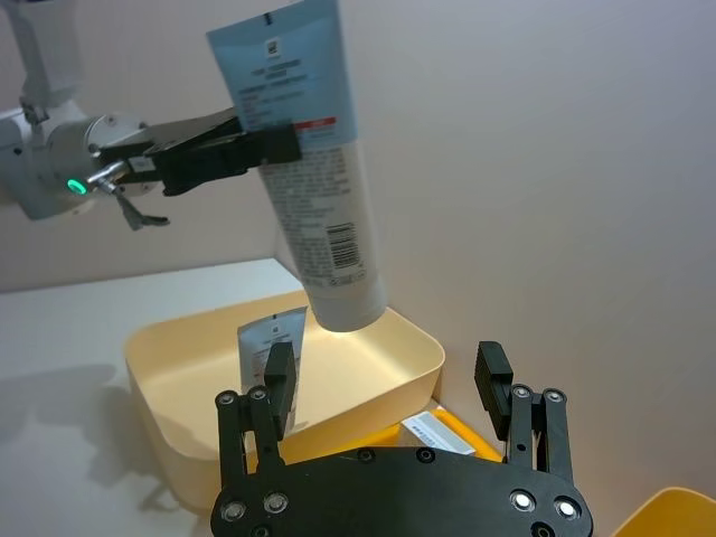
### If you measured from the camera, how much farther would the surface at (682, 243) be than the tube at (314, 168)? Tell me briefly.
11.6 cm more distance.

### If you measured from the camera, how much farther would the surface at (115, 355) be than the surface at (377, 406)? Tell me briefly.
12.7 cm more distance.

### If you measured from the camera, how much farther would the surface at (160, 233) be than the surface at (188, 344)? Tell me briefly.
24.1 cm more distance.

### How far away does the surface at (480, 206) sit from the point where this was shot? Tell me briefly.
Somewhere near 49.8 cm.

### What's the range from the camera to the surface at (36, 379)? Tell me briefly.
54.8 cm or so.

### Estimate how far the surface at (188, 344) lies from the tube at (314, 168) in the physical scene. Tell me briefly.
Around 44.7 cm, point to point.

